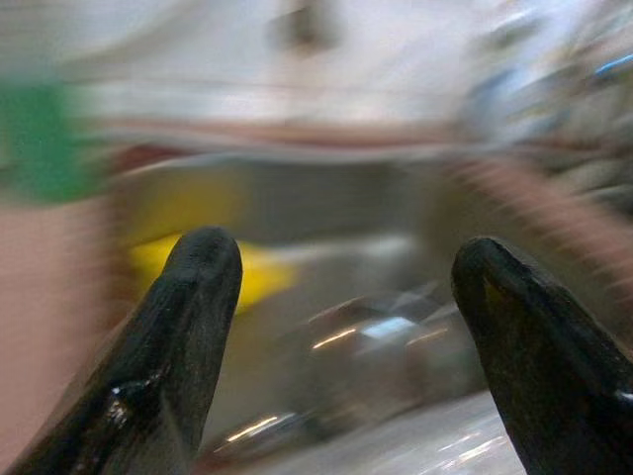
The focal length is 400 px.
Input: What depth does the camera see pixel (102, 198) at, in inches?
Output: 12.3 in.
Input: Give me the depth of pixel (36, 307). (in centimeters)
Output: I'd say 21.2 cm.
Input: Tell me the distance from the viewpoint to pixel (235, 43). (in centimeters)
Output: 43.8 cm from the camera.
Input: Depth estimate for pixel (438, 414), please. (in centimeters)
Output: 16.7 cm from the camera.
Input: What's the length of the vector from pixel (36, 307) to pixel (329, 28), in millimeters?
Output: Roughly 419 mm in a straight line.
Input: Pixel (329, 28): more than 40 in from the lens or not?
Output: No
